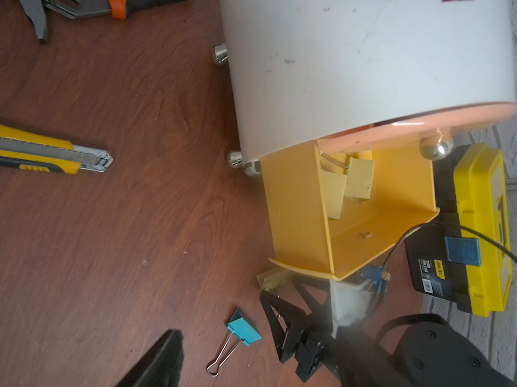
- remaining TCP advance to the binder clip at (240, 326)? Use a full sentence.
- The axial distance from the jaws to the binder clip at (240, 326) is 0.147 metres.
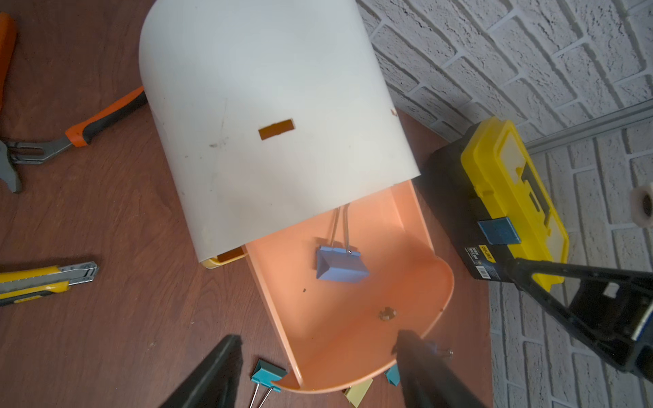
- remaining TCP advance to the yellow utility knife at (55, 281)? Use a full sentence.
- The axial distance from the jaws to the yellow utility knife at (55, 281) is 0.124 metres.
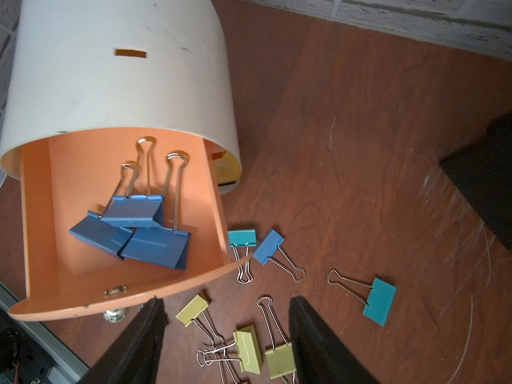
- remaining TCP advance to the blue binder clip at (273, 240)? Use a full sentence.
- The axial distance from the jaws to the blue binder clip at (273, 240) is 0.204 metres.
